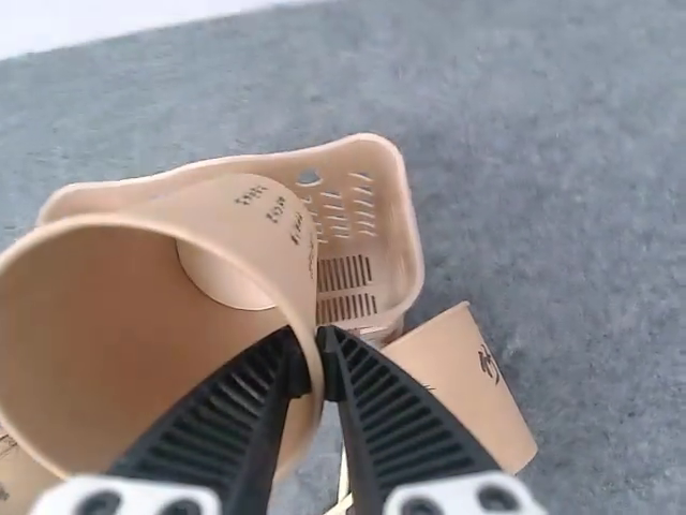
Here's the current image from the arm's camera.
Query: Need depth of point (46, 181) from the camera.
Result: 38.8cm
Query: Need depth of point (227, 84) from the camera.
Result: 40.4cm
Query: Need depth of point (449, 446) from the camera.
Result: 8.7cm
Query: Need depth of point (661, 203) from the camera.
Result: 34.1cm
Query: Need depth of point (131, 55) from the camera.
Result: 42.2cm
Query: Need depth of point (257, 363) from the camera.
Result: 11.0cm
